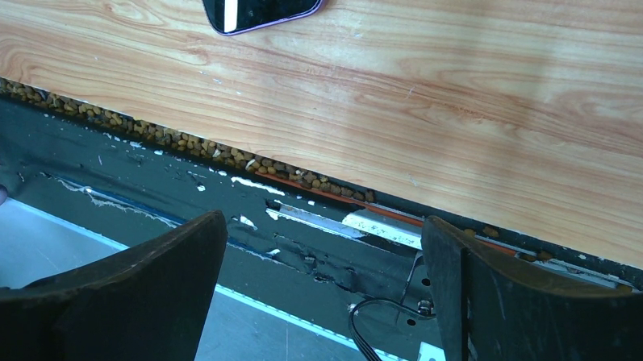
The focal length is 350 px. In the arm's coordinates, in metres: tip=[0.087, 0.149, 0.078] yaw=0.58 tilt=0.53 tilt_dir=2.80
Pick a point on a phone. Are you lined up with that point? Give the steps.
Phone: at (243, 7)
Where the gripper would land: (364, 159)
Offset right in the image: about -0.063 m
Offset up in the image: about 0.082 m
Image right, in the arm's axes = (cos(yaw), sin(yaw)) = (cos(0.58), sin(0.58)) = (0.836, 0.548)
Image up, in the arm's axes = (-sin(yaw), cos(yaw)) = (-0.548, 0.836)
Move = offset right * image right + offset up * image up = -0.063 * (0.836, 0.548) + 0.082 * (-0.548, 0.836) = (-0.098, 0.034) m
New position = tip + move = (0.087, 0.149) + (-0.098, 0.034) = (-0.011, 0.183) m
Distance to move = sqrt((-0.098)^2 + 0.034^2) = 0.104 m
Lined up (within 0.02 m)? 0.104 >= 0.02, so no
